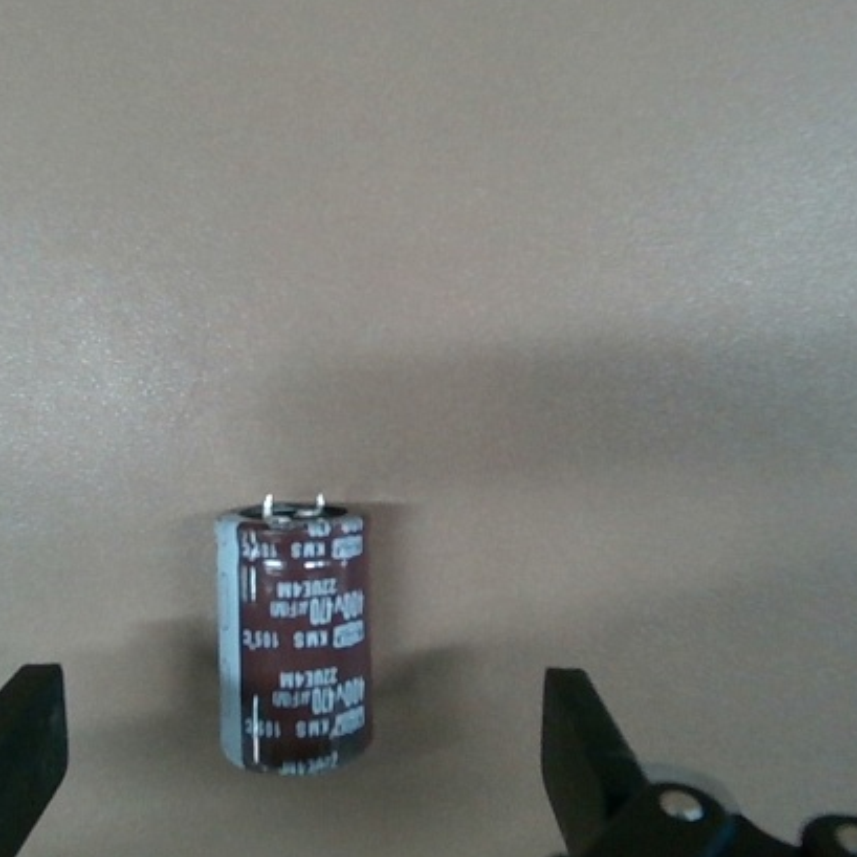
vertical offset, wrist-cam image, gripper line to the brown electrolytic capacitor
Answer:
up 2.2 cm
i need the depth for the brown electrolytic capacitor
Answer:
14.6 cm
